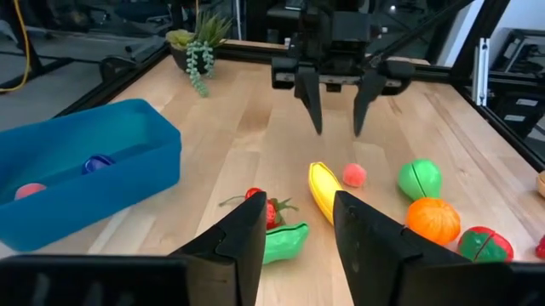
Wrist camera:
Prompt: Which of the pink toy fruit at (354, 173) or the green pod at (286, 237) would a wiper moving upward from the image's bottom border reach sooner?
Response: the green pod

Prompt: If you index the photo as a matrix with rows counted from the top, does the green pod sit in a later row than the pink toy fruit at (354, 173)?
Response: yes

